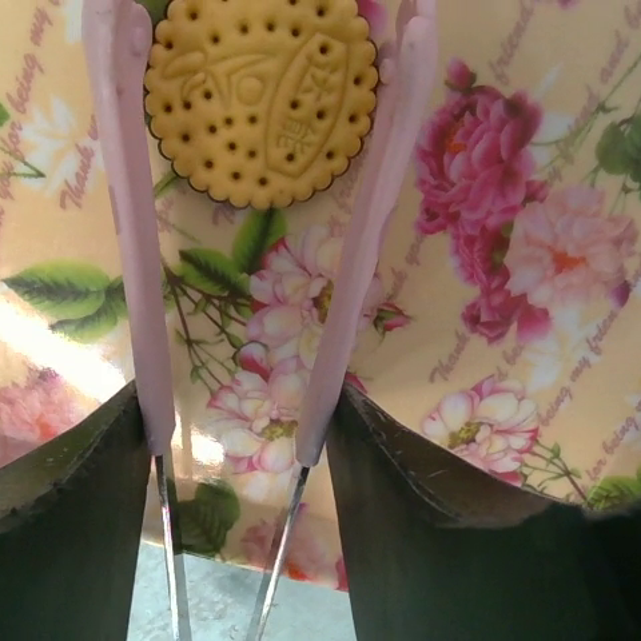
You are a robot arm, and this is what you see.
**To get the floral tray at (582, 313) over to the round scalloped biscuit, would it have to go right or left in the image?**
left

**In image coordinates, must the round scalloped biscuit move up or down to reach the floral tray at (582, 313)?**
down

